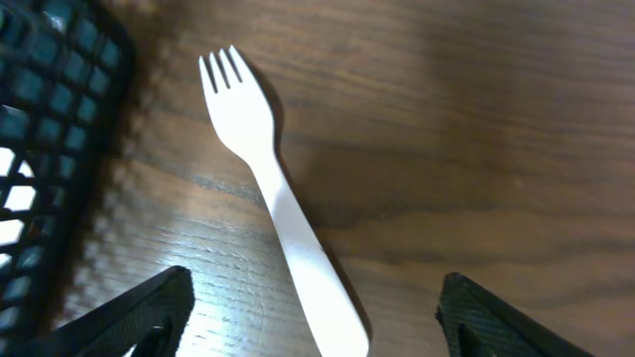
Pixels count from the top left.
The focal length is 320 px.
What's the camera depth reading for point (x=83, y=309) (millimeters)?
145 millimeters.

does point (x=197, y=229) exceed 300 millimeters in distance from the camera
No.

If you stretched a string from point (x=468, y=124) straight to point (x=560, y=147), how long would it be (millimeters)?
48 millimeters.

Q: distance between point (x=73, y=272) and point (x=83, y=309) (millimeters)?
18 millimeters.

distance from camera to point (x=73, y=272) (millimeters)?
145 millimeters.

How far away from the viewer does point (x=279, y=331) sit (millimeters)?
148 millimeters.

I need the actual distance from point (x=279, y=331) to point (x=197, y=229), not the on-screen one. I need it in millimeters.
60 millimeters.

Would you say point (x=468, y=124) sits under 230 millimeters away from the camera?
Yes.

